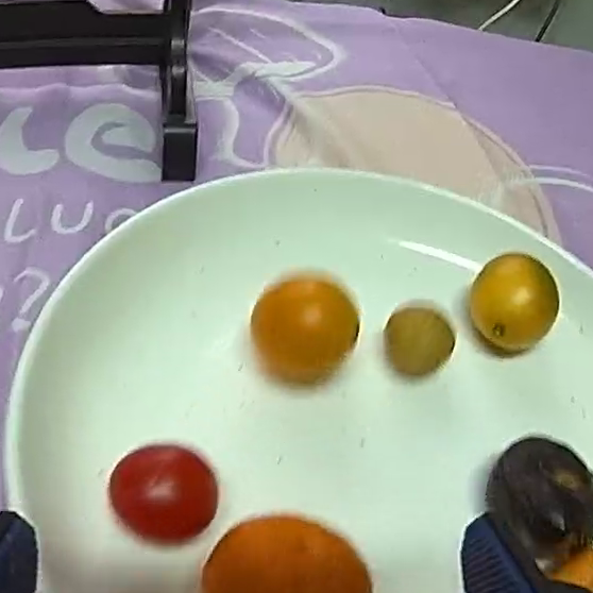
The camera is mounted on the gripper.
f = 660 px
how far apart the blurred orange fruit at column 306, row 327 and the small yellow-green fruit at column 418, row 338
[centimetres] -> About 4.5 centimetres.
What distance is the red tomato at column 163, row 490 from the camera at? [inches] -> The depth is 6.8 inches.
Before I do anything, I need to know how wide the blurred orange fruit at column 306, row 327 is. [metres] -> I'd put it at 0.035 metres.
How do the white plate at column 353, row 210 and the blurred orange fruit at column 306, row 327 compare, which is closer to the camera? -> That's the blurred orange fruit.
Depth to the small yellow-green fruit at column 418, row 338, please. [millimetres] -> Around 229 millimetres.
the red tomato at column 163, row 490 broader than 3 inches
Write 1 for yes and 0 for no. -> 0
